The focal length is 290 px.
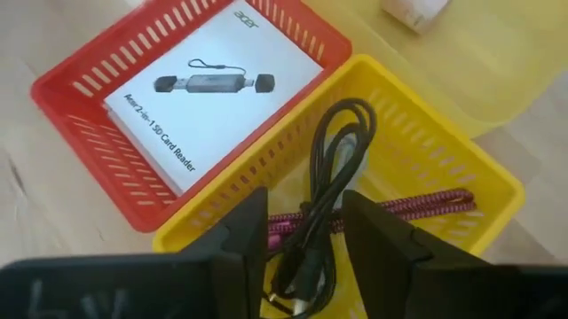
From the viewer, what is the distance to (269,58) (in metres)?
0.20

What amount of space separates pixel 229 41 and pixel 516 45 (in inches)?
9.09

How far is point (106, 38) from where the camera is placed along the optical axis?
17.4cm

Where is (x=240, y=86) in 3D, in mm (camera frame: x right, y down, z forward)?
(-28, -48, 190)

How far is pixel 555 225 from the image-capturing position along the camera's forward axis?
0.646 ft

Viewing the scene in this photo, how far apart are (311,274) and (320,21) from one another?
0.15 metres

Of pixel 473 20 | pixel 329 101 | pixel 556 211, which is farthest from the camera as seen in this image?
pixel 473 20

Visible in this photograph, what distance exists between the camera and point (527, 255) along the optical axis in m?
0.19

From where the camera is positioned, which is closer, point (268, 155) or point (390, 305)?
point (390, 305)

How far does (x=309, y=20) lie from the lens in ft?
0.59

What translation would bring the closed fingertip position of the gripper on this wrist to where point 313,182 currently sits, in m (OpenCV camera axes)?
(0.007, -0.004, 0.063)

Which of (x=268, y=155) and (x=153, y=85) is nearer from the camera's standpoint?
(x=268, y=155)

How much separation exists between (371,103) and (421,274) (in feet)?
0.46

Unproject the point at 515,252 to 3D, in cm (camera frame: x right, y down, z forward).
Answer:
(15.5, 6.2, 19.2)

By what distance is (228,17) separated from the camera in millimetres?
204

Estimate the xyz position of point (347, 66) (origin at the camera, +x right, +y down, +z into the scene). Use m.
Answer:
(0.037, -0.055, 0.170)

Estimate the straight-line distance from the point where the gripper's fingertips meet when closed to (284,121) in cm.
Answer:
6.5

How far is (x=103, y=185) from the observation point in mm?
147

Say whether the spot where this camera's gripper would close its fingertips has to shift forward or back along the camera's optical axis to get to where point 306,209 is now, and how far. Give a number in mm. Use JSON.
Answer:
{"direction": "forward", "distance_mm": 63}

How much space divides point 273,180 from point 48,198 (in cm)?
16.1

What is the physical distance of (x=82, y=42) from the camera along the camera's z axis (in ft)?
0.78

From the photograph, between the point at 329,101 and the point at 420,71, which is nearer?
the point at 329,101

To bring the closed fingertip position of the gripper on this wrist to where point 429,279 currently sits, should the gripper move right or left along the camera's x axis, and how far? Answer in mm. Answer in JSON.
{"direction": "right", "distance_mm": 19}

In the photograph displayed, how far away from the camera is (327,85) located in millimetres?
166

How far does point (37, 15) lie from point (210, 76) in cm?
18.5

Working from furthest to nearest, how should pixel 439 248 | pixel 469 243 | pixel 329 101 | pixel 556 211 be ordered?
pixel 556 211
pixel 329 101
pixel 469 243
pixel 439 248

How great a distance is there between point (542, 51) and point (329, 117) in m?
0.20
